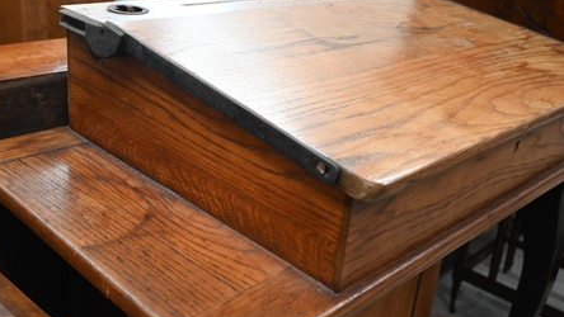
> What is the depth value of the stool leg @ (457, 275)?
(a) 7.52 meters (b) 12.90 meters (c) 2.56 meters (d) 4.39 meters
d
